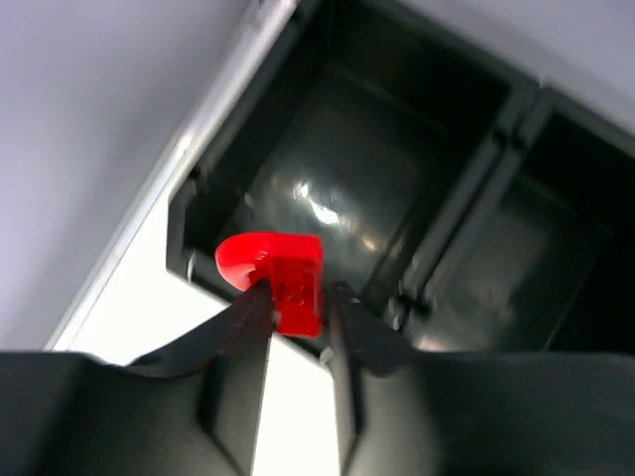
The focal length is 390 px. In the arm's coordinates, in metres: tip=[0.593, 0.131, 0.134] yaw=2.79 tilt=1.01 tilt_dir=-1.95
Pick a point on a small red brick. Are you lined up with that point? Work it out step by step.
Small red brick: at (273, 266)
Going straight down, the gripper lands at: (299, 288)
Gap right in the image ≈ -0.009 m
Gap up in the image ≈ 0.007 m
Image right, in the arm's axes = (cos(yaw), sin(yaw)) = (cos(2.79), sin(2.79)) = (-0.939, 0.344)
Image up, in the arm's axes = (-sin(yaw), cos(yaw)) = (-0.344, -0.939)
Move = gap right × image right + gap up × image up = -0.009 × (-0.939, 0.344) + 0.007 × (-0.344, -0.939) = (0.006, -0.010) m
Target = tip + move = (0.593, 0.131) + (0.006, -0.010) = (0.599, 0.121) m
Distance to move = √(0.006² + (-0.010)²) = 0.012 m
Lined up (within 0.02 m)? 0.012 < 0.02, so yes
